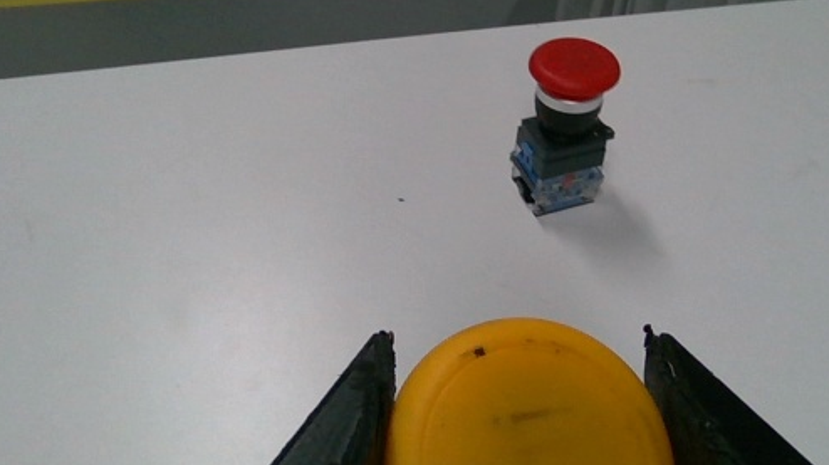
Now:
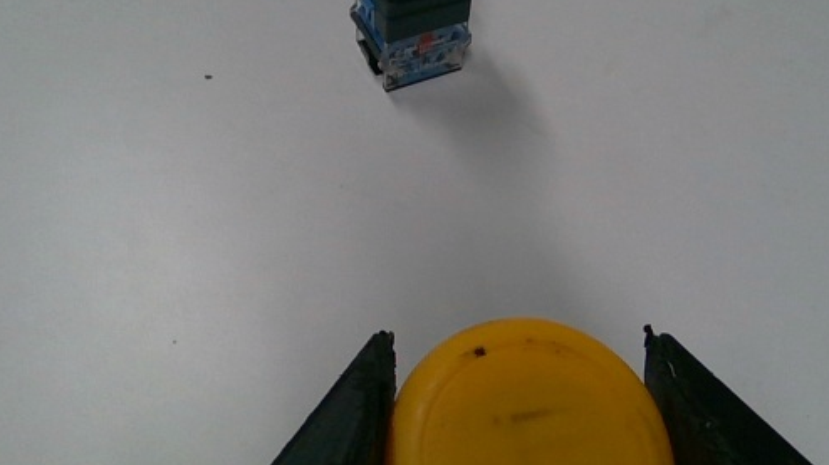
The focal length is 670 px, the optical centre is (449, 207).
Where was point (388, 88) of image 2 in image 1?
[537, 213]
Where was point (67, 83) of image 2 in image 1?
[303, 199]
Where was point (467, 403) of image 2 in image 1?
moved
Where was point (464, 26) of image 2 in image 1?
[598, 168]
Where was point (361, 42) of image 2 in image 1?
[517, 178]
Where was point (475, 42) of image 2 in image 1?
[606, 182]
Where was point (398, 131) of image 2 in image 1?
[545, 246]
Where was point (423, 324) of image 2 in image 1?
hidden
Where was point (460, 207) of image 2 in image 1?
[594, 305]
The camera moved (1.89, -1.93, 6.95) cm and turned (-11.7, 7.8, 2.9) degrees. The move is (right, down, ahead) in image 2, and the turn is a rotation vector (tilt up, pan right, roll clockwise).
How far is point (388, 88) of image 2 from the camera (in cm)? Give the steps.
In image 1: (537, 213)
Lens distortion: small
Corrected for the turn = (537, 213) rotated by (11.7, -7.8, -2.9) degrees = (443, 73)
Parallax in x = 443 − 388 = 55 px
Pixels from centre = 443 − 449 = -6 px
Depth = (focal length × move right − pixels from centre × move ahead) / parallax = (670 × 1.89 − (-6) × 6.95) / 55 = (1266.3 − (-41.7)) / 55 = 1308 / 55 = 23.8 cm
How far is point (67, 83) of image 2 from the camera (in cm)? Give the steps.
In image 1: (303, 199)
Lens distortion: small
Corrected for the turn = (303, 199) rotated by (11.7, -7.8, -2.9) degrees = (195, 67)
Parallax in x = 195 − 67 = 128 px
Pixels from centre = 195 − 449 = -254 px
Depth = (focal length × move right − pixels from centre × move ahead) / parallax = (670 × 1.89 − (-254) × 6.95) / 128 = (1266.3 − (-1765.3)) / 128 = 3031.6 / 128 = 23.7 cm
